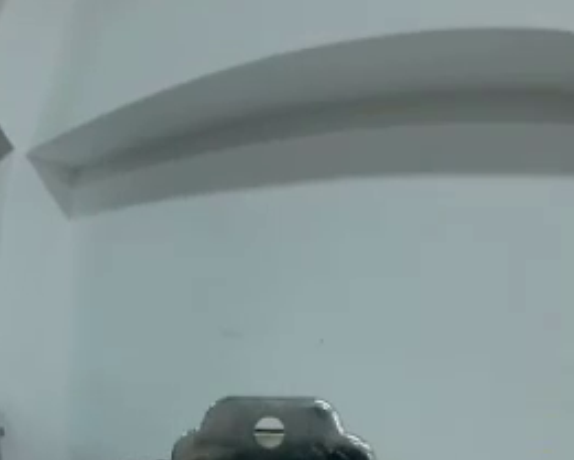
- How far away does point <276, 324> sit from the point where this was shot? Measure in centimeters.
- 59 centimeters
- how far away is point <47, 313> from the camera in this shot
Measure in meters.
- 0.78 meters
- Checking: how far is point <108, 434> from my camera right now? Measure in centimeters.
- 68 centimeters
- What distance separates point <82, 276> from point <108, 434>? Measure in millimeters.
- 432 millimeters
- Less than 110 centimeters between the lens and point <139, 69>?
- Yes
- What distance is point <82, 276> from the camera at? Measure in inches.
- 32 inches
